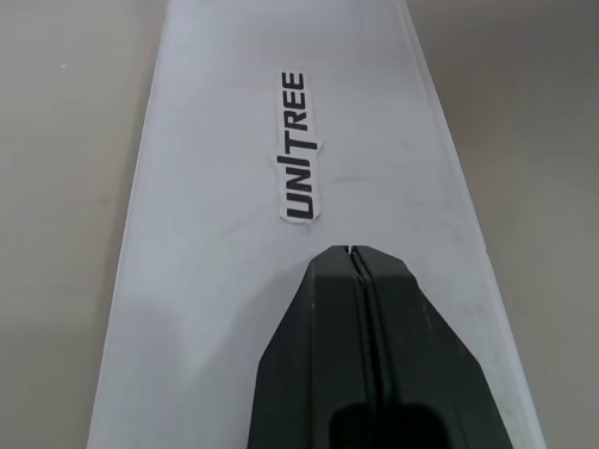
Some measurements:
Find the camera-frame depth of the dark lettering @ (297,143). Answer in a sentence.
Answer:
From where the picture was taken, the dark lettering @ (297,143) is about 12.1 centimetres away.
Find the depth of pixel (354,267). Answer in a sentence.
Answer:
From where the picture was taken, pixel (354,267) is about 8.2 centimetres away.
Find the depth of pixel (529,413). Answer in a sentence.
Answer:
From where the picture was taken, pixel (529,413) is about 8.2 centimetres away.
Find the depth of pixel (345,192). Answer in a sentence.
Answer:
From where the picture was taken, pixel (345,192) is about 11.0 centimetres away.
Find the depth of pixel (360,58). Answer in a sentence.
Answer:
From where the picture was taken, pixel (360,58) is about 13.7 centimetres away.
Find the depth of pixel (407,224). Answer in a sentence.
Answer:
From where the picture was taken, pixel (407,224) is about 10.4 centimetres away.
